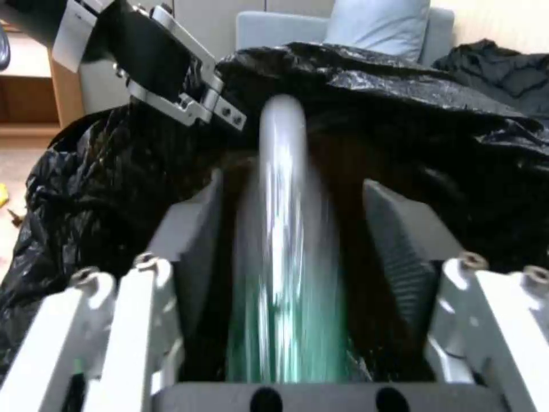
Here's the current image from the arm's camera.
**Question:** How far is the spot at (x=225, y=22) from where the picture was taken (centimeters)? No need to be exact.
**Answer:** About 161 centimeters.

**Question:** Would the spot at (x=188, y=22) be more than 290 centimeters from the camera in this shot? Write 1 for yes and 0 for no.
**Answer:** 0

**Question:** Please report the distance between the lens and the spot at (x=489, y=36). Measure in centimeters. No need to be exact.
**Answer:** About 98 centimeters.

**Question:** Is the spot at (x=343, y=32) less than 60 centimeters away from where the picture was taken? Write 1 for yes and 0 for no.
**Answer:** 0

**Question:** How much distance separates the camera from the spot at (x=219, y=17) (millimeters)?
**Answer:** About 1600 millimeters.

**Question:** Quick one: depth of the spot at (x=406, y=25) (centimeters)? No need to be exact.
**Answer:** About 102 centimeters.

